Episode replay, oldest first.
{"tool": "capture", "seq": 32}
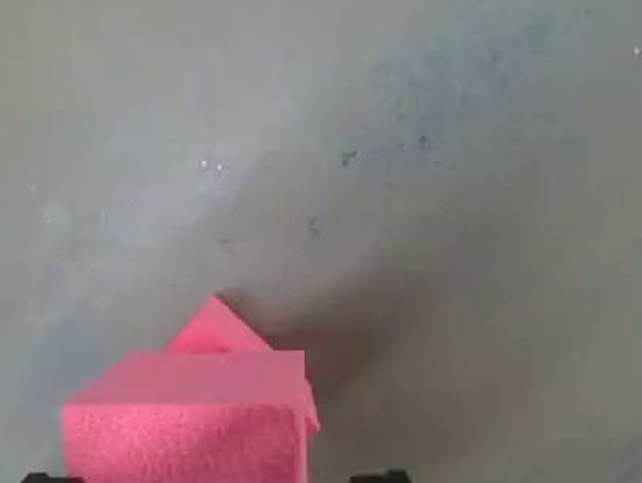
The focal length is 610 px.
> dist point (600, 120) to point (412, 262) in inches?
Approx. 4in
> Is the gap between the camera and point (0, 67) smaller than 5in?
No
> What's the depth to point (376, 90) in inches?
Approx. 10in
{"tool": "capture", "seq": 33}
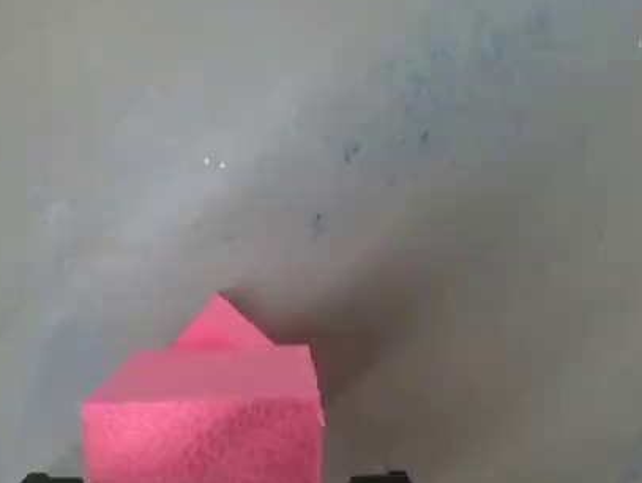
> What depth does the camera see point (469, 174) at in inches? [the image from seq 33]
Approx. 11in
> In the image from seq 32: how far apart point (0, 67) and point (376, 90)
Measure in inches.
Approx. 6in
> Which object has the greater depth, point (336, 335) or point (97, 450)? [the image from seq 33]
Point (336, 335)
